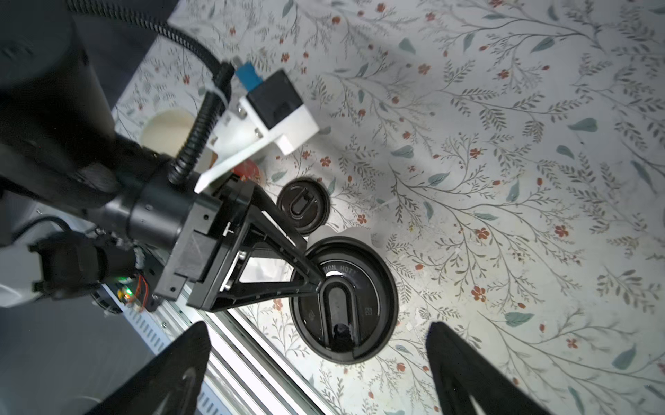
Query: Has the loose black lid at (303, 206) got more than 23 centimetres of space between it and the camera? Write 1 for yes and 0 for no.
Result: 1
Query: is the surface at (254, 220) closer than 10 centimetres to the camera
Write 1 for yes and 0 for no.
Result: 0
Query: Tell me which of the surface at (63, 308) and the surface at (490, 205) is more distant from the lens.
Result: The surface at (63, 308)
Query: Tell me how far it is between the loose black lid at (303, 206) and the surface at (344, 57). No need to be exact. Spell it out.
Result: Twenty-five centimetres
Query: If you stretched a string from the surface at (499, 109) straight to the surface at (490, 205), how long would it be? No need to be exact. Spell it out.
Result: Thirteen centimetres
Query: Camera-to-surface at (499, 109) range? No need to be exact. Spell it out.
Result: Thirty-three centimetres
